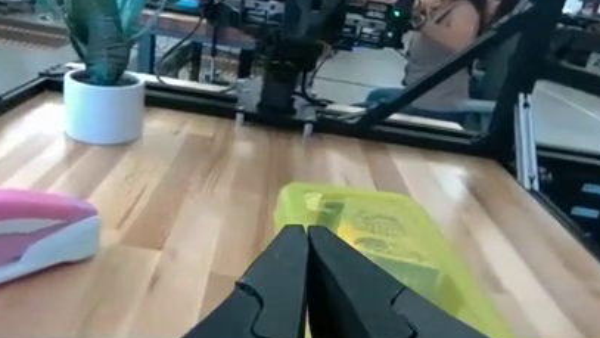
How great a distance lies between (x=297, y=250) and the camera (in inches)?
3.54

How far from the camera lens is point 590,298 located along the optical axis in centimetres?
47.5

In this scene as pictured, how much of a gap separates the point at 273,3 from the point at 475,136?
1.350 ft

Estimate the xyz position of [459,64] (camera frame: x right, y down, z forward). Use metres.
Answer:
(0.252, -0.166, 0.773)

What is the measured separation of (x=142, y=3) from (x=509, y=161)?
616 millimetres

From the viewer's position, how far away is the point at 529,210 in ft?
2.133

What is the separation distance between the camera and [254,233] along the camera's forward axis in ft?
1.540

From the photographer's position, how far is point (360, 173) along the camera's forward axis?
0.667m

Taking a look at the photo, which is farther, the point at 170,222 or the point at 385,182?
the point at 385,182

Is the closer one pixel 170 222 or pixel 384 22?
pixel 170 222

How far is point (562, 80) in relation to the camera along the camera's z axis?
80.5 centimetres

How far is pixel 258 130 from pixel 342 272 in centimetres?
67.7

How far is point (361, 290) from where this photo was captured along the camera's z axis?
75mm

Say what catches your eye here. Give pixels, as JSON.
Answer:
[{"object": "seated person", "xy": [442, 16]}]

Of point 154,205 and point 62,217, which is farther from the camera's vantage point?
point 154,205

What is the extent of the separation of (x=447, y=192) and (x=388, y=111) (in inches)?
8.01

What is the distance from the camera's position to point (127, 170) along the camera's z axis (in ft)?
1.786

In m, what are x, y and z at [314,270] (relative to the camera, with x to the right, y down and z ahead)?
(0.003, 0.018, 0.087)
